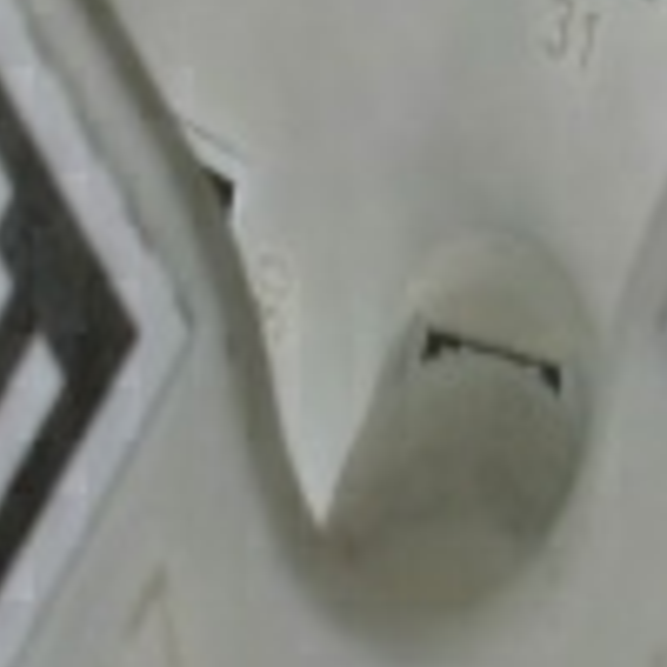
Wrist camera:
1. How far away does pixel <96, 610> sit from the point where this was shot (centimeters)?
7.0 cm
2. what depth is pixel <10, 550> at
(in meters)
0.070 m
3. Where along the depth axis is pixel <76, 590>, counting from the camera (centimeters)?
7.0 cm
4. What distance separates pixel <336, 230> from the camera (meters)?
0.195 m
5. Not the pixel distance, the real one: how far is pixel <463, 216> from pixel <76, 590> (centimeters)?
12.9 cm
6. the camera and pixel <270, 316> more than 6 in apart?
yes
